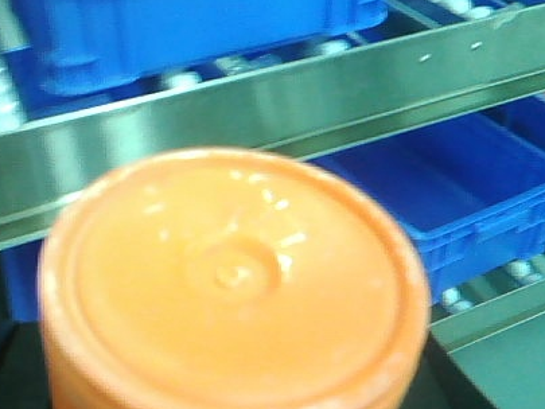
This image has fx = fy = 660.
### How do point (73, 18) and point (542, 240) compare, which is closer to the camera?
point (73, 18)

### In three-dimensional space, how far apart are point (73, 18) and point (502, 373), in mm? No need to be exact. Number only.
1090

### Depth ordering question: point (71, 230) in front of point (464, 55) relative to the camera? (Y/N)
Y.

